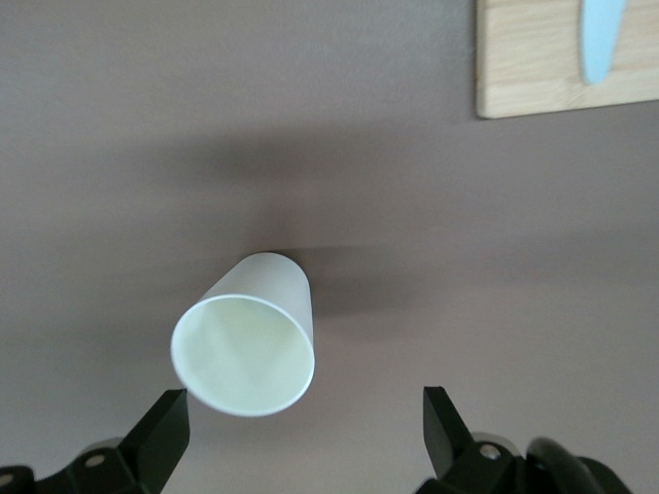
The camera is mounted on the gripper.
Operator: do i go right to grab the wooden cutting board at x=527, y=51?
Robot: yes
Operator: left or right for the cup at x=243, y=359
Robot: Left, as far as I can tell.
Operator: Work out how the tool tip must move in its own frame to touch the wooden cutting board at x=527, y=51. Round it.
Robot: You'd move 12 cm right, 16 cm up and 6 cm forward.
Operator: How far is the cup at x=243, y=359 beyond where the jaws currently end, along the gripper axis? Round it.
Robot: Roughly 8 cm.
